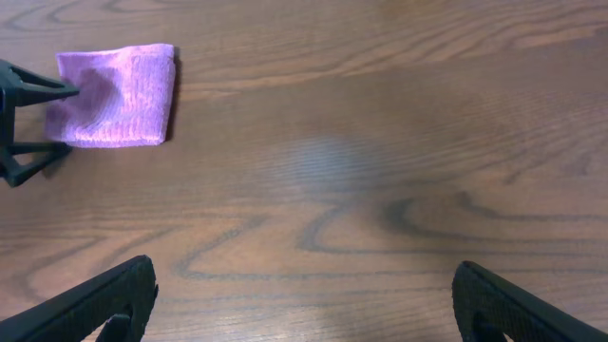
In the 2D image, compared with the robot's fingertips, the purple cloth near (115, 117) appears higher.
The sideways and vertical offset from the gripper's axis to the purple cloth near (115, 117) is 245 mm left and 33 mm down.
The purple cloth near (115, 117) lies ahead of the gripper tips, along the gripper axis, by 318 mm.
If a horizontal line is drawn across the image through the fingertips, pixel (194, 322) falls below it.
